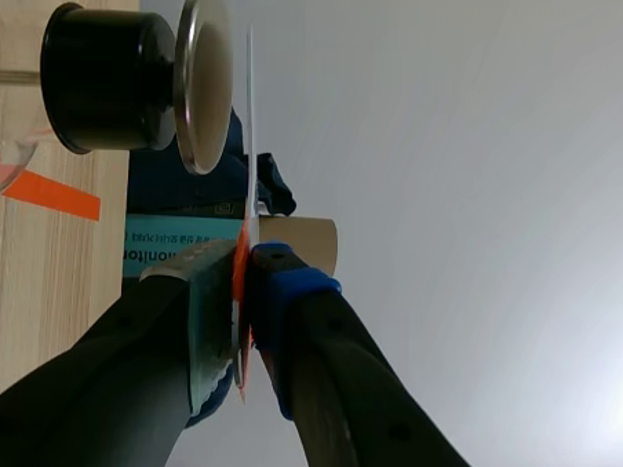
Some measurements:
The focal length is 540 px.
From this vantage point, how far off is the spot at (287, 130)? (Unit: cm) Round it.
about 101cm
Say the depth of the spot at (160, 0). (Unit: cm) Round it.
about 89cm
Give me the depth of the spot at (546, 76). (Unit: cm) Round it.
about 94cm
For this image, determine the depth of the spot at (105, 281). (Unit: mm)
about 462mm
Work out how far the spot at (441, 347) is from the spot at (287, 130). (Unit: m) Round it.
about 0.71m
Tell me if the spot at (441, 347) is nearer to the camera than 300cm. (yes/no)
yes
